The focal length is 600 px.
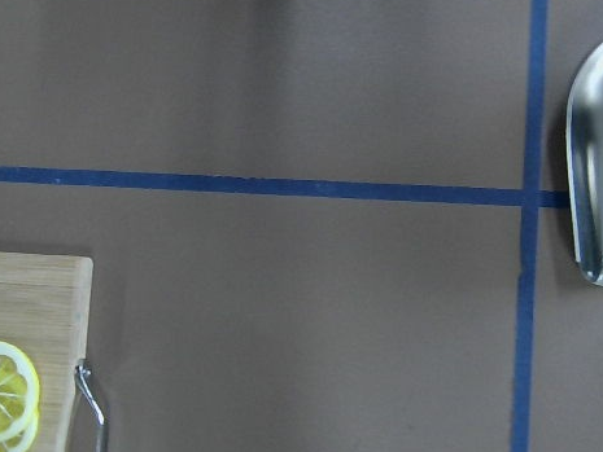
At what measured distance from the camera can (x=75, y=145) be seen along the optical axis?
14.58 inches

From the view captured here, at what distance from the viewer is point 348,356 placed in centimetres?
35.7

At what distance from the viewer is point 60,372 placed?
0.344m

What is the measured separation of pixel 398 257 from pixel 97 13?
0.243 m

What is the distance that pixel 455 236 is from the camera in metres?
0.359

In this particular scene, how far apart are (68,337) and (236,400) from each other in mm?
106

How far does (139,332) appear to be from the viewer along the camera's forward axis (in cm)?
36.1

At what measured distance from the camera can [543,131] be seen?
1.187ft

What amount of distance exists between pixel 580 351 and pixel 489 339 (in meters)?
0.052

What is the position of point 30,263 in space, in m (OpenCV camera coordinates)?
(-0.161, 0.022, 0.350)

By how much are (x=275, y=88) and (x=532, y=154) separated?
0.520 feet

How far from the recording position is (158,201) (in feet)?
1.202

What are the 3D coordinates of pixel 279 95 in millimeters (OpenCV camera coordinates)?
(-14, -81, 369)

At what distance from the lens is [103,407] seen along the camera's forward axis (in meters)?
0.358

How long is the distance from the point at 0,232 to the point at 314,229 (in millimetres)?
196

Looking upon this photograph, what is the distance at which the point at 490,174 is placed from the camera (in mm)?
361

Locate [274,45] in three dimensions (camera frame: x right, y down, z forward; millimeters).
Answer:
(-17, -112, 371)

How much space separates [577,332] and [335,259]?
5.74 inches
